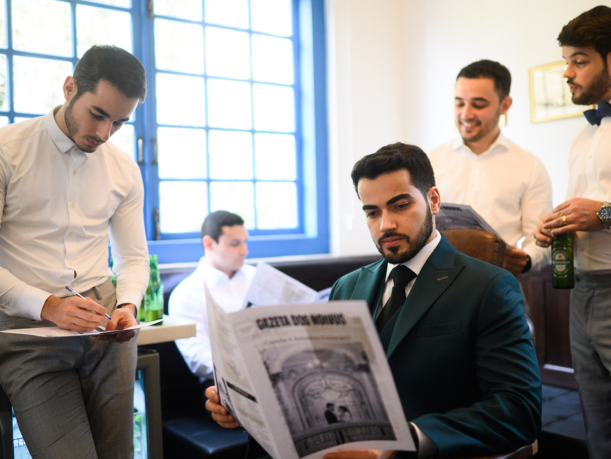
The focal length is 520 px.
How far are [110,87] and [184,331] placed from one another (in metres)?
0.89

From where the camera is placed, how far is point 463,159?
2.29m

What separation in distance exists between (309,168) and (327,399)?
302cm

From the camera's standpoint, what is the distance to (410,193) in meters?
1.33

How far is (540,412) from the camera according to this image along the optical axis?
1.11 m

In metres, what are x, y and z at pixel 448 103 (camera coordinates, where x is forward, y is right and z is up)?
(3.62, 1.01, 0.88)

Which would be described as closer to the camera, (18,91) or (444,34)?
(18,91)

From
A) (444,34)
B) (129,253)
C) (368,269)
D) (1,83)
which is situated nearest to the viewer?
(368,269)

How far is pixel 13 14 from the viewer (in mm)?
2782

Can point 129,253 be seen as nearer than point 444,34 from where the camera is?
Yes

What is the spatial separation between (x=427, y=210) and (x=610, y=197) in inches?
31.6

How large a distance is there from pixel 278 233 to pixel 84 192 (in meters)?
2.16

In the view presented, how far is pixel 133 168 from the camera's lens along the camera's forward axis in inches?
70.5

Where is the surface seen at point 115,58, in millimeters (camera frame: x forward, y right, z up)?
(1544, -558, 504)

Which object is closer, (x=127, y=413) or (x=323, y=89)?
(x=127, y=413)

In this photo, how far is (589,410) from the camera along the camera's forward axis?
1.76 m

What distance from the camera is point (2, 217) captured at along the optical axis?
4.96 feet

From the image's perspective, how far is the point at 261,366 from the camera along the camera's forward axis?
2.67 ft

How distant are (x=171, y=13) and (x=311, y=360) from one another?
302cm

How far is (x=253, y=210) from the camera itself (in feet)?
11.8

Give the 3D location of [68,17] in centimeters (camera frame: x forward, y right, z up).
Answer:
(295, -133, 119)

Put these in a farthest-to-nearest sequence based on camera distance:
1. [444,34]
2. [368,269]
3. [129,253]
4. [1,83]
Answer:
[444,34] → [1,83] → [129,253] → [368,269]

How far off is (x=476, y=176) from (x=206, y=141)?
1841 millimetres
